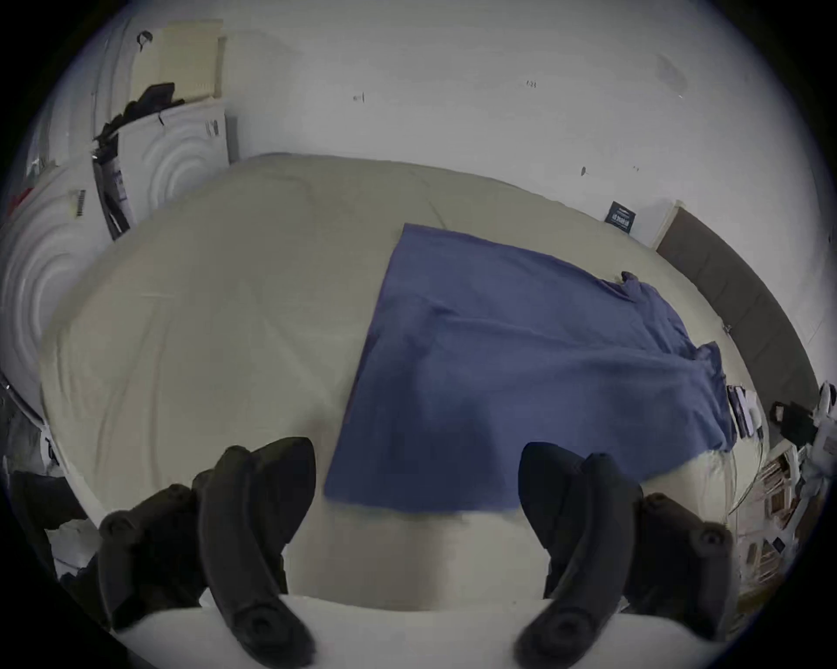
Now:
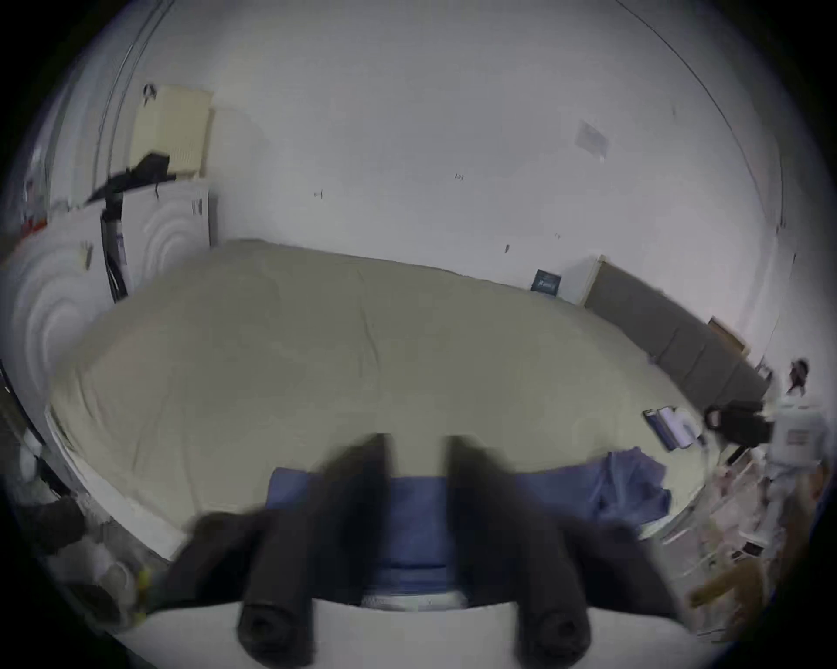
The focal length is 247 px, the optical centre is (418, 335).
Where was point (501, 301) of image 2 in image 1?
[585, 227]
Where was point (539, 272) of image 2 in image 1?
[614, 204]
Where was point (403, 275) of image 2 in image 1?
[470, 185]
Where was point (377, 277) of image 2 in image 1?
[441, 183]
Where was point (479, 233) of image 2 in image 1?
[553, 150]
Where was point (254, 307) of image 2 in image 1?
[281, 210]
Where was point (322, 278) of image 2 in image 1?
[372, 180]
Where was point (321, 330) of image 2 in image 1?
[383, 232]
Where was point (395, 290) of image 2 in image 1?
[469, 197]
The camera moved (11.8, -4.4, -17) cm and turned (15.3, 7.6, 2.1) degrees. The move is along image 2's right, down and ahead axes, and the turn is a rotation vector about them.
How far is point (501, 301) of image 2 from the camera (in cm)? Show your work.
In image 1: (585, 227)
Lens distortion: too large to triangulate
Depth ~ 96.8 cm
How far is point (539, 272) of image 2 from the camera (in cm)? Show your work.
In image 1: (614, 204)
Lens distortion: too large to triangulate
Depth ~ 127.4 cm
